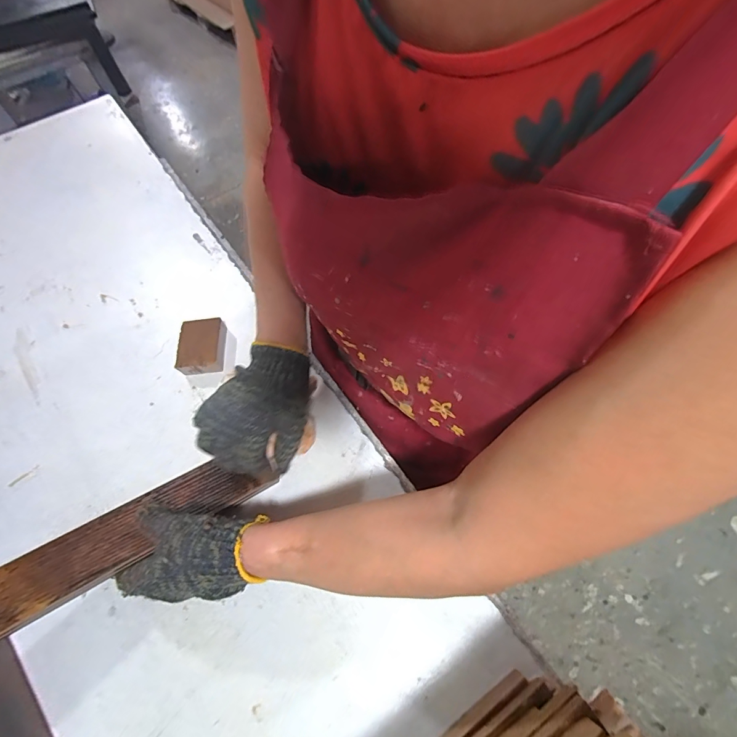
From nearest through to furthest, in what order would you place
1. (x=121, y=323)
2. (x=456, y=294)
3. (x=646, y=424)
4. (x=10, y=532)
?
(x=646, y=424), (x=456, y=294), (x=10, y=532), (x=121, y=323)

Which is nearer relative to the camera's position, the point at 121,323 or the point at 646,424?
the point at 646,424

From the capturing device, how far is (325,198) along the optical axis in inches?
5.88

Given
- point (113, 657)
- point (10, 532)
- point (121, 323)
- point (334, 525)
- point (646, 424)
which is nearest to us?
point (646, 424)

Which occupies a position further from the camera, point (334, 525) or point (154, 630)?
point (154, 630)

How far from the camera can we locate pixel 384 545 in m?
0.237

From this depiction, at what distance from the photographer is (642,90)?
0.104 m

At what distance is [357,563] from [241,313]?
376 mm

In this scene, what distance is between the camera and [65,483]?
0.410 m

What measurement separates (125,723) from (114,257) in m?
0.579

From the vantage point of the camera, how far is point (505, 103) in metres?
0.123

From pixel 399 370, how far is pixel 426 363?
30mm

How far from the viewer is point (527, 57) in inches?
4.50

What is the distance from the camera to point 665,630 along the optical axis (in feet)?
3.315

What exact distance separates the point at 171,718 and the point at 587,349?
43.2 cm

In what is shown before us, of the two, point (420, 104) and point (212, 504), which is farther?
point (212, 504)

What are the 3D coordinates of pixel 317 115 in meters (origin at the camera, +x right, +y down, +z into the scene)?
(-0.026, -0.127, 0.187)

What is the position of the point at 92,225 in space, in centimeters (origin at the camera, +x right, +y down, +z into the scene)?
(-45.9, -23.9, 61.8)

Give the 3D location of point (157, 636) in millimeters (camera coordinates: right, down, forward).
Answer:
(-195, 248, 344)

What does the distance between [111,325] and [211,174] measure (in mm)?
1908

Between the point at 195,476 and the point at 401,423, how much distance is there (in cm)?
21.9

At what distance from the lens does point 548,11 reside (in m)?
0.112

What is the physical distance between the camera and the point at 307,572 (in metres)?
0.278
